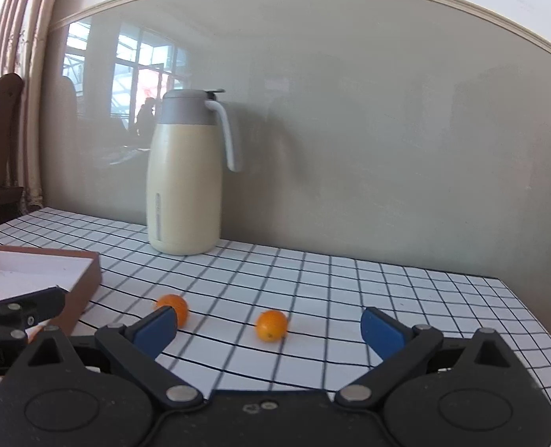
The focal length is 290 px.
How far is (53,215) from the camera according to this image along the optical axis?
1.948 feet

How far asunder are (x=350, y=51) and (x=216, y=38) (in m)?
0.263

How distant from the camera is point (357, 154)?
51.9cm

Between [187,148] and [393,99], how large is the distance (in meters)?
0.372

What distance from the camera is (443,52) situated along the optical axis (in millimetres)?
431

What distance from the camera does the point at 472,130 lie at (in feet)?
1.508

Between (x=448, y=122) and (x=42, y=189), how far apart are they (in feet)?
3.459

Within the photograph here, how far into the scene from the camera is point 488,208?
48.9 cm

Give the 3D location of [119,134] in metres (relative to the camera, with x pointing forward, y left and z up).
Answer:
(0.594, 0.359, 0.212)

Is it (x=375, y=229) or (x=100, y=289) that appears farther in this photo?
(x=375, y=229)

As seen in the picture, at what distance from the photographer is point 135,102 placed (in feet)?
1.863

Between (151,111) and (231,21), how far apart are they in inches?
10.08

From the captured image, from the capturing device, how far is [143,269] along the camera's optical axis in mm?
417

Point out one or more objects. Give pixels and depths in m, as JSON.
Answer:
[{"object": "jug", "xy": [184, 177], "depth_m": 0.443}]

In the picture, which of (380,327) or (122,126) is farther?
(122,126)

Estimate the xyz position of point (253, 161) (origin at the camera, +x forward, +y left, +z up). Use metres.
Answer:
(0.557, 0.042, 0.118)

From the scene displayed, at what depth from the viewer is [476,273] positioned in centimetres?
52.3

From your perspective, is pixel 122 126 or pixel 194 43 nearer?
pixel 194 43
